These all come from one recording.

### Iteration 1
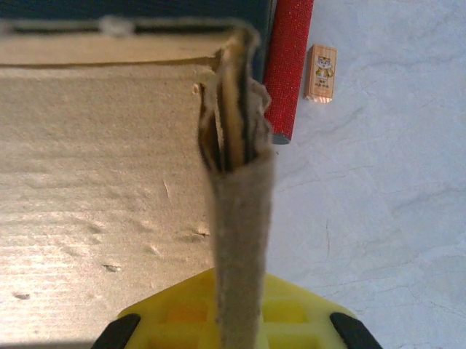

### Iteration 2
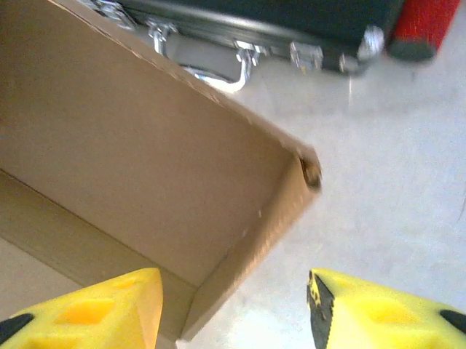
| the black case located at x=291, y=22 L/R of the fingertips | right |
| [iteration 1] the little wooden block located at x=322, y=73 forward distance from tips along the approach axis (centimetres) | 26.6 |
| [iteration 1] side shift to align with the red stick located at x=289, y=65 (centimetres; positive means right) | 5.7 |
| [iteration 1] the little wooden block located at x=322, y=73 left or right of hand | right |
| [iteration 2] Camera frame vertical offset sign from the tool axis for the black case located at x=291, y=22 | up |
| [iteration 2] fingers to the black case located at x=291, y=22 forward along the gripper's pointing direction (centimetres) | 17.7 |
